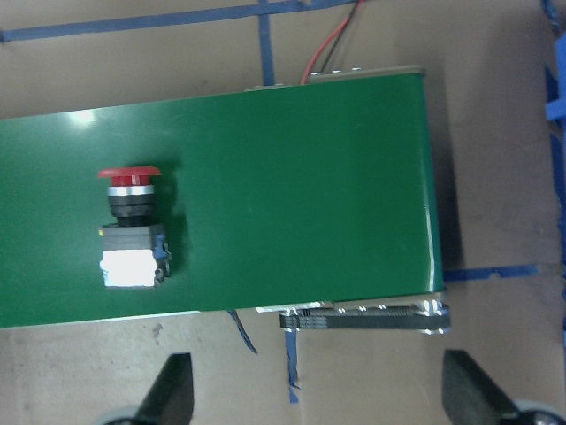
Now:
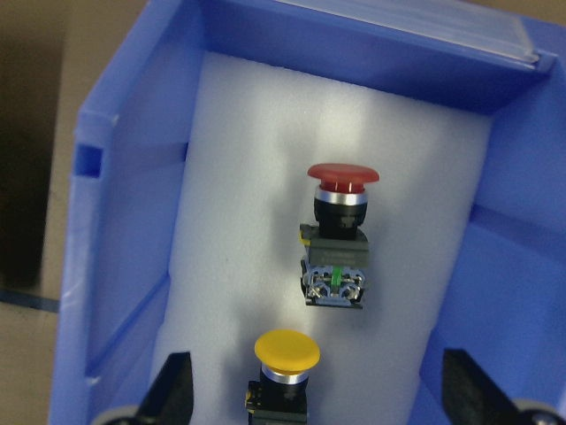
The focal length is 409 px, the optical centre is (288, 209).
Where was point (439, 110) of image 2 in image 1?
out of view
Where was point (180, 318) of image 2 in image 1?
out of view
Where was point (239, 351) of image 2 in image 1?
out of view
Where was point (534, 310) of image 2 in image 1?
out of view
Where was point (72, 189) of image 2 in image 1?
out of view
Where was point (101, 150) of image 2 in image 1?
out of view
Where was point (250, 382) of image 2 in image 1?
out of view
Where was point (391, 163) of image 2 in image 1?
out of view
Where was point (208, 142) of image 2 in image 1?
out of view
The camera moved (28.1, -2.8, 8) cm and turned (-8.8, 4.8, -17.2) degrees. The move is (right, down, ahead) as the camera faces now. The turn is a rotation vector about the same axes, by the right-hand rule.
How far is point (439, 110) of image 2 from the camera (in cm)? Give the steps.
In image 1: out of view, so can't triangulate
Depth ~ 23.8 cm
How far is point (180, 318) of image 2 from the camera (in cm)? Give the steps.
In image 1: out of view, so can't triangulate
Depth ~ 25.9 cm
